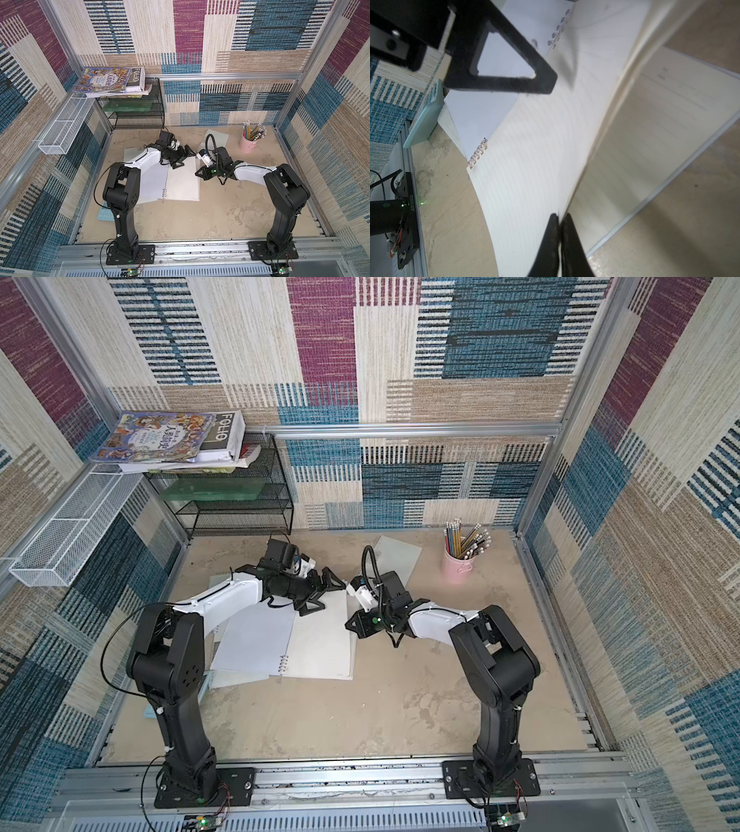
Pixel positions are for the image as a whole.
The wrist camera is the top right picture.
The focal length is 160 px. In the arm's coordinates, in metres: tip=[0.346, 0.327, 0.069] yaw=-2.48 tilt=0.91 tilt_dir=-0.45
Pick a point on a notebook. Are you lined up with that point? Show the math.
Notebook: pixel (676, 134)
Where the gripper would land if lowered straight down: (589, 215)
Error right in the picture ≈ 0.074 m
Error up in the picture ≈ 0.059 m
Picture right, in the arm's axes = (cos(yaw), sin(yaw)) = (cos(-2.48), sin(-2.48)) = (-0.789, -0.614)
Picture up, in the arm's axes = (-sin(yaw), cos(yaw)) = (0.614, -0.789)
Move = error right × picture right + error up × picture up = 0.074 × (-0.789, -0.614) + 0.059 × (0.614, -0.789) = (-0.022, -0.092) m
Goal = tip + move = (0.346, 0.327) + (-0.022, -0.092) = (0.324, 0.235) m
Distance to move = √((-0.022)² + (-0.092)²) = 0.095 m
Lined up (within 0.02 m)? 0.095 ≥ 0.02, so no
